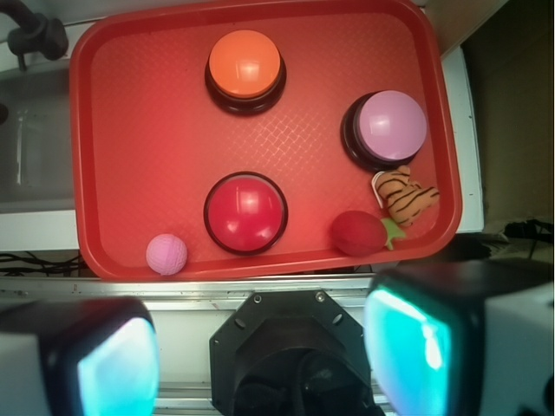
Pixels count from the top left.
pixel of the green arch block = No green arch block in this image.
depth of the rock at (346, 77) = Not in frame.
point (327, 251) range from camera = 30 centimeters.
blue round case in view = No.
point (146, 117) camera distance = 32 centimeters.
